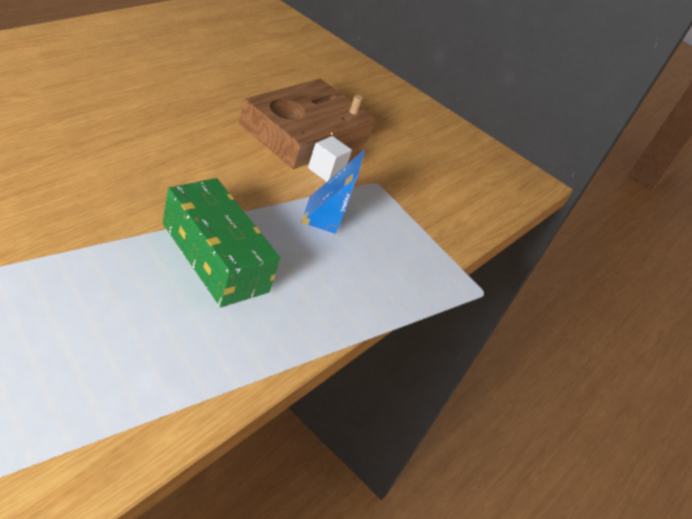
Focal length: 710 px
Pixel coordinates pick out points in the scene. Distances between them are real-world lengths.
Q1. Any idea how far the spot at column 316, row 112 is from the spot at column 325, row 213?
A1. 19 centimeters

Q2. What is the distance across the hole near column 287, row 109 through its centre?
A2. 5 centimeters

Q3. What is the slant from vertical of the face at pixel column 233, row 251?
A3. 90°

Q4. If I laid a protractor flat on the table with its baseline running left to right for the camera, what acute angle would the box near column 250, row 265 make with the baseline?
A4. 53°

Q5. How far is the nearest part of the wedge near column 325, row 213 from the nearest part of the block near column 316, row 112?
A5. 5 centimeters

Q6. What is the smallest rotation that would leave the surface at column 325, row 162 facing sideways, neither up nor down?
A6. 0°

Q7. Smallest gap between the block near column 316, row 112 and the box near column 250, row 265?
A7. 15 centimeters

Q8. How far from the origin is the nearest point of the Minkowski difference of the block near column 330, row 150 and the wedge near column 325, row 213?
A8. 4 centimeters

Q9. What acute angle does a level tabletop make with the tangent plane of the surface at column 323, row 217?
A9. 90°

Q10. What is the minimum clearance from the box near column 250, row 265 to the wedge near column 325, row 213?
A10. 9 centimeters

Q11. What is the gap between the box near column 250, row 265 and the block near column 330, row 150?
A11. 17 centimeters

